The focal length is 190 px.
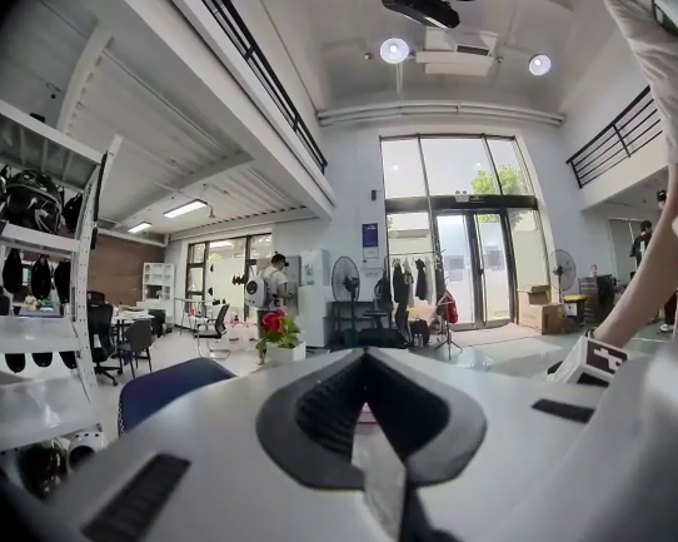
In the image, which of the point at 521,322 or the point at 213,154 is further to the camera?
the point at 521,322

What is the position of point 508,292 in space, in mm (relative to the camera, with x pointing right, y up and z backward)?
(3238, -477, -2797)

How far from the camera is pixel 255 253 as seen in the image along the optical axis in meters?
4.226

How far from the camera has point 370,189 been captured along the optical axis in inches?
133.60

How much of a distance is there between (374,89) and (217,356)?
6.393 metres

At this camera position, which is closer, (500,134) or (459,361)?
(459,361)

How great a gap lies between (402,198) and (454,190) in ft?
3.687

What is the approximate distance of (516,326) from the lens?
8.321 feet

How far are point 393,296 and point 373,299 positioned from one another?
14.03 inches

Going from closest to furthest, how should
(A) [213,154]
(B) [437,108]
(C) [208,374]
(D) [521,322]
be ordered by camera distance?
(C) [208,374], (A) [213,154], (D) [521,322], (B) [437,108]

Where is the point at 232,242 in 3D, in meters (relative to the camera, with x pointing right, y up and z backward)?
(-2.695, 0.684, -4.441)

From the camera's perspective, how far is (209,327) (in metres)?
3.337

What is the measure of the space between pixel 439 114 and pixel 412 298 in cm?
391.3

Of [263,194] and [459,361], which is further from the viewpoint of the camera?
[263,194]

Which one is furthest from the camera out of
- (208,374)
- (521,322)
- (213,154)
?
(521,322)

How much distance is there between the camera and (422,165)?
131.14 inches

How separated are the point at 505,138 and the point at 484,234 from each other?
2.696 m

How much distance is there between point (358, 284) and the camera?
261.8 cm

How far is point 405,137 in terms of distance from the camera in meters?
3.454

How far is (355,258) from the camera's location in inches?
133.35

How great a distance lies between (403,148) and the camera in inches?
136.29

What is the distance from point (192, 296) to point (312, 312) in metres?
4.116

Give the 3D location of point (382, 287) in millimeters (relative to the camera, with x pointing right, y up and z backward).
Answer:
(741, -288, -3189)
